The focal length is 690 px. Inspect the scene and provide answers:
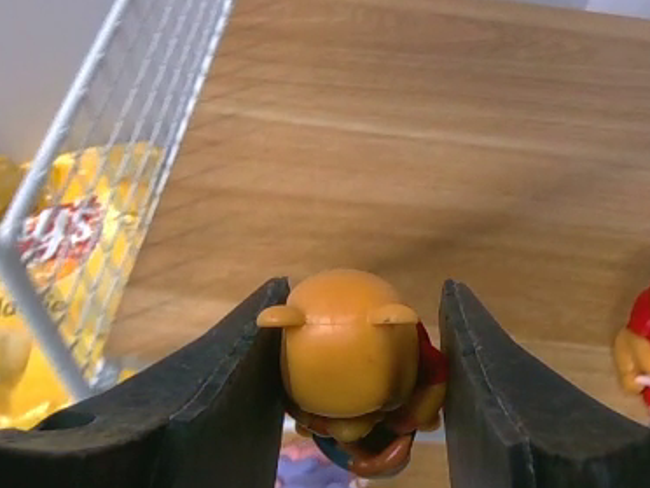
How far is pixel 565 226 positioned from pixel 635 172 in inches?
1.57

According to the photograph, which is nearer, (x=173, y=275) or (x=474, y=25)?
(x=173, y=275)

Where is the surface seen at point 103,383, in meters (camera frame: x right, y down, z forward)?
(-0.062, 0.040, 0.203)

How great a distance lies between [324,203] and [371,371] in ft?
0.39

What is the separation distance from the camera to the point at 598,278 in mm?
212

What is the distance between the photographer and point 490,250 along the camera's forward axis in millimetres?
218

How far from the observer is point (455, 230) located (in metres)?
0.22

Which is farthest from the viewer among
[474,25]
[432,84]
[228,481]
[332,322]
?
[474,25]

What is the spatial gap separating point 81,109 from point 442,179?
0.390 ft

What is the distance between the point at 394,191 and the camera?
0.23 m

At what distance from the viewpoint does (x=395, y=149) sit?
0.24m

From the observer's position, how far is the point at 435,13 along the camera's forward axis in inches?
11.35

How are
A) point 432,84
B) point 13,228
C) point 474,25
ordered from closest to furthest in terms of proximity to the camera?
point 13,228 < point 432,84 < point 474,25

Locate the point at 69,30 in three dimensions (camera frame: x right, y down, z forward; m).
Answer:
(-0.163, -0.137, 0.448)

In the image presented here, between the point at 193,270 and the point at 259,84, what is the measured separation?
0.09 meters

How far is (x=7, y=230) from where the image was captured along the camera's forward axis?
0.456 ft

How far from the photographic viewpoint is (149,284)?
21.1cm

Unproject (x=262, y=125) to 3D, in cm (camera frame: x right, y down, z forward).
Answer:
(-2.2, -4.3, 24.9)

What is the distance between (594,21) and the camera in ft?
0.94

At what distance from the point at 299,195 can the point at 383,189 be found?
28 mm

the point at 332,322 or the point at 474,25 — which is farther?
the point at 474,25

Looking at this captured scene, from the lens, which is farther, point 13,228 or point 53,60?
point 53,60

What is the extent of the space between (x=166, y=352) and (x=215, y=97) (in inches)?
4.06
